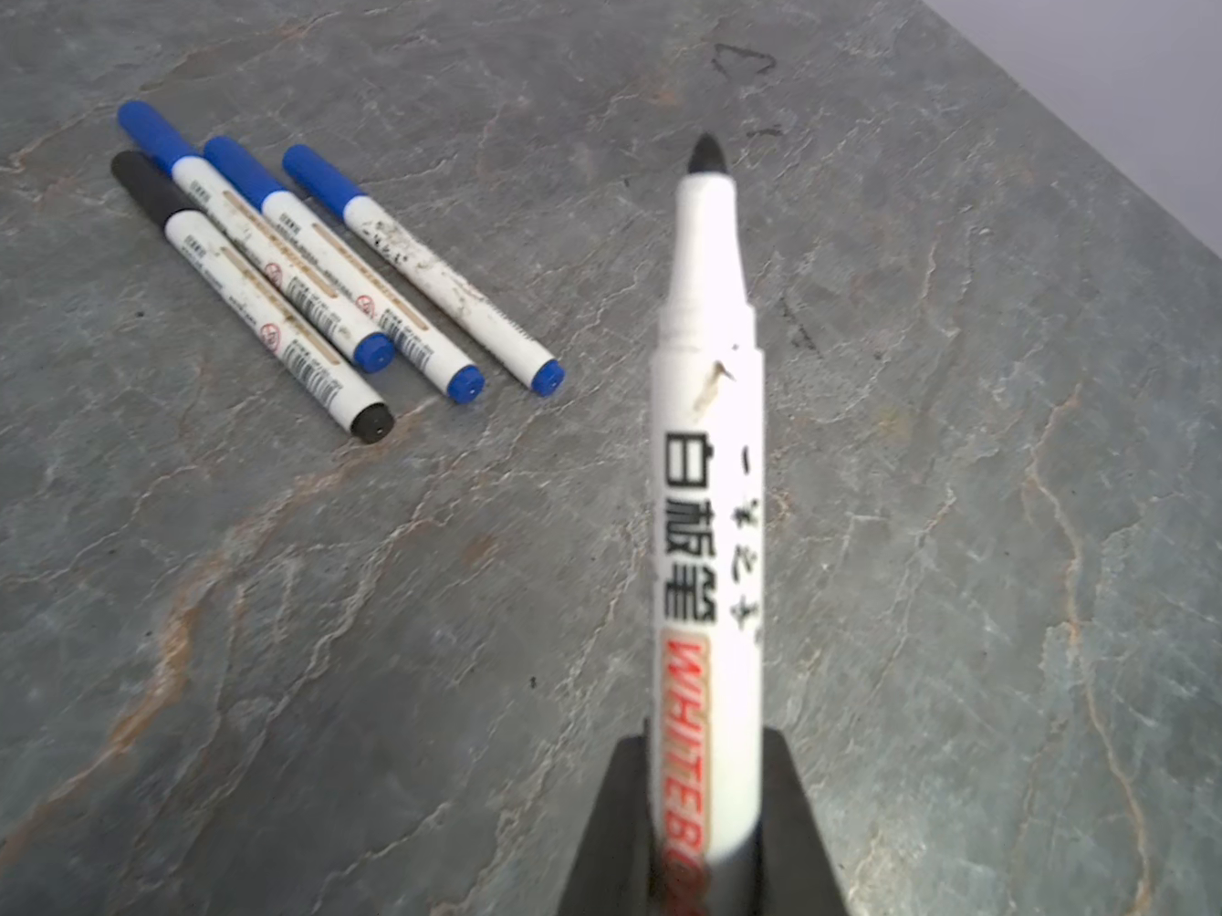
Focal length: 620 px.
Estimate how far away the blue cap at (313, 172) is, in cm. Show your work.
True size ≈ 3.3 cm
Edge pixels: (287, 150), (348, 202)
Size in pixels = √((348 - 287)² + (202 - 150)²) = 80 px
Depth = focal length × true size / size in pixels = 620 × 3.3 / 80 = 25.6 cm
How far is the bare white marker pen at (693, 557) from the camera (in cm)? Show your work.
True size ≈ 1.2 cm
Edge pixels: (653, 557), (761, 557)
Size in pixels = 761 - 653 = 108 px
Depth = focal length × true size / size in pixels = 620 × 1.2 / 108 = 6.9 cm
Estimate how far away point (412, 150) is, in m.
0.27
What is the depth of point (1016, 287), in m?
0.35
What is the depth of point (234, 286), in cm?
20.6
